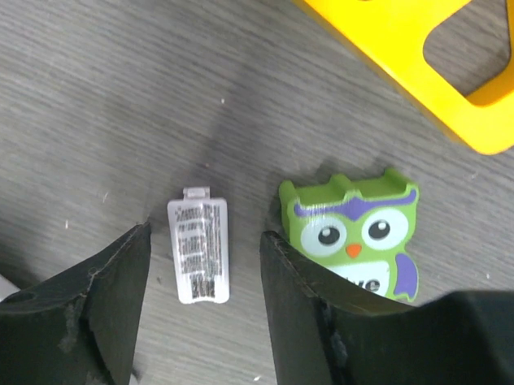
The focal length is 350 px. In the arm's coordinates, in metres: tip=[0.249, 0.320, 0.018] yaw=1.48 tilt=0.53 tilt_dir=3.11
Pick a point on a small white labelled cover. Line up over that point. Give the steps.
Small white labelled cover: pixel (198, 252)
Going straight down, the gripper lands at: (203, 233)
Gap right in the picture ≈ -0.002 m
Gap up in the picture ≈ -0.009 m
Picture right, in the arm's axes = (cos(yaw), sin(yaw)) = (cos(1.48), sin(1.48)) = (0.091, 0.996)
Picture up, in the arm's axes = (-sin(yaw), cos(yaw)) = (-0.996, 0.091)
Move = gap right × picture right + gap up × picture up = -0.002 × (0.091, 0.996) + (-0.009) × (-0.996, 0.091) = (0.009, -0.003) m
Goal = tip + move = (0.249, 0.320) + (0.009, -0.003) = (0.258, 0.317) m
Length of the move = √(0.009² + (-0.003)²) = 0.009 m
Lined up before moving (within 0.02 m)? 0.009 < 0.02, so yes
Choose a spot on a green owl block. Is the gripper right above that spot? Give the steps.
Green owl block: pixel (352, 235)
Going straight down, the gripper lands at: (203, 233)
Gap right in the picture ≈ 0.058 m
Gap up in the picture ≈ 0.007 m
Picture right, in the arm's axes = (cos(yaw), sin(yaw)) = (cos(1.48), sin(1.48)) = (0.091, 0.996)
Picture up, in the arm's axes = (-sin(yaw), cos(yaw)) = (-0.996, 0.091)
Move = gap right × picture right + gap up × picture up = 0.058 × (0.091, 0.996) + 0.007 × (-0.996, 0.091) = (-0.002, 0.058) m
Goal = tip + move = (0.249, 0.320) + (-0.002, 0.058) = (0.247, 0.378) m
Length of the move = √((-0.002)² + 0.058²) = 0.058 m
Lined up (within 0.02 m)? 0.058 ≥ 0.02, so no
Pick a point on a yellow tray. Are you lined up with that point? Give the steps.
Yellow tray: pixel (433, 73)
Going straight down, the gripper lands at: (203, 233)
Gap right in the picture ≈ 0.075 m
Gap up in the picture ≈ 0.066 m
Picture right, in the arm's axes = (cos(yaw), sin(yaw)) = (cos(1.48), sin(1.48)) = (0.091, 0.996)
Picture up, in the arm's axes = (-sin(yaw), cos(yaw)) = (-0.996, 0.091)
Move = gap right × picture right + gap up × picture up = 0.075 × (0.091, 0.996) + 0.066 × (-0.996, 0.091) = (-0.059, 0.081) m
Goal = tip + move = (0.249, 0.320) + (-0.059, 0.081) = (0.190, 0.401) m
Length of the move = √((-0.059)² + 0.081²) = 0.100 m
Lined up (within 0.02 m)? 0.100 ≥ 0.02, so no
